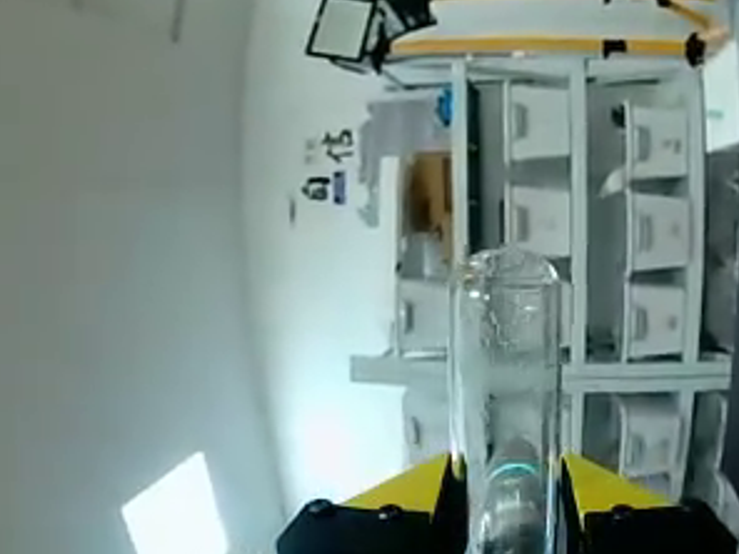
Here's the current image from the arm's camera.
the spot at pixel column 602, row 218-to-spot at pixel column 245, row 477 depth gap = 0.8 m
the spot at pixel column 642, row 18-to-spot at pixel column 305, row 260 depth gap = 0.8 m
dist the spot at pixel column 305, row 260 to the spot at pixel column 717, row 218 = 1.9 m
